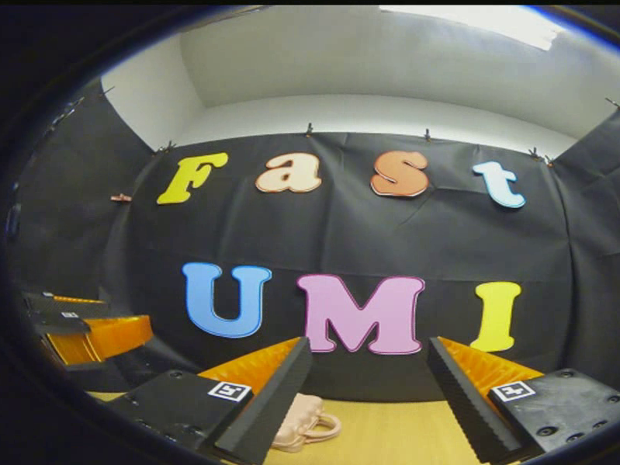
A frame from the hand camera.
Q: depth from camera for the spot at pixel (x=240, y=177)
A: 83.5cm
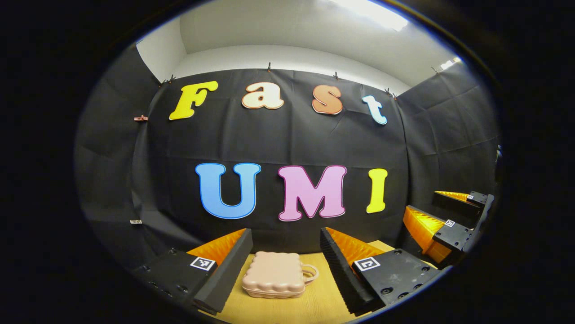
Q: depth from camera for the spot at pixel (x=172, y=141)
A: 62.8cm
